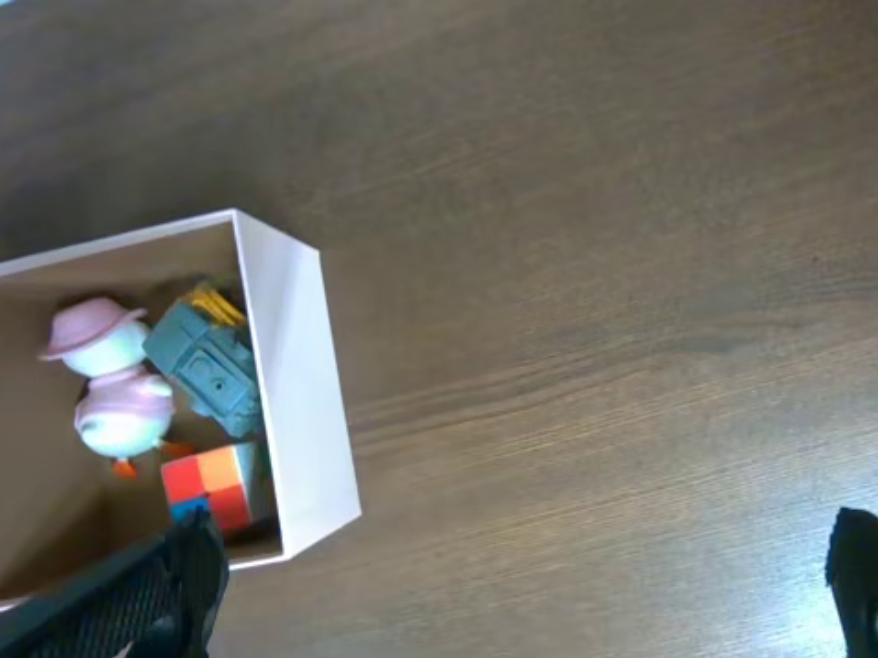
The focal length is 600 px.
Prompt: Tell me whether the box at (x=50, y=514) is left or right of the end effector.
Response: Should be left.

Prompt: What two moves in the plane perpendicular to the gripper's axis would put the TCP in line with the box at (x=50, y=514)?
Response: Go 12in left and 8in down.

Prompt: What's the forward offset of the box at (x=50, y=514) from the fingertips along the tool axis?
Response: That'd be 9in.

